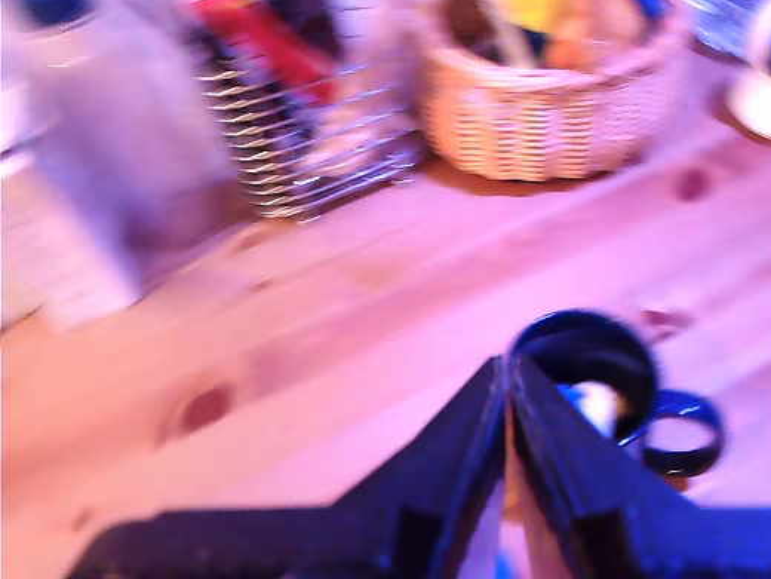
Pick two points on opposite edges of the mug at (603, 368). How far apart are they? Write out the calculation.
True size ~ 12.2 cm
Edges: (543, 317), (714, 462)
Apparent size = sqrt((714 - 543)**2 + (462 - 317)**2) = 224 px
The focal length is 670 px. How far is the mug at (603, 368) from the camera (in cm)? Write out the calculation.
Distance from the camera = focal length * true size / apparent size = 670 * 12.2 / 224 = 36.5 cm
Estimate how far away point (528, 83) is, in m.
0.462
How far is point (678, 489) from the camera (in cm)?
39.3
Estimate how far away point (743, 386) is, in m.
0.432
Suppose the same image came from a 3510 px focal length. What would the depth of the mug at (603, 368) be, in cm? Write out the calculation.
Distance from the camera = focal length * true size / apparent size = 3510 * 12.2 / 224 = 191.2 cm
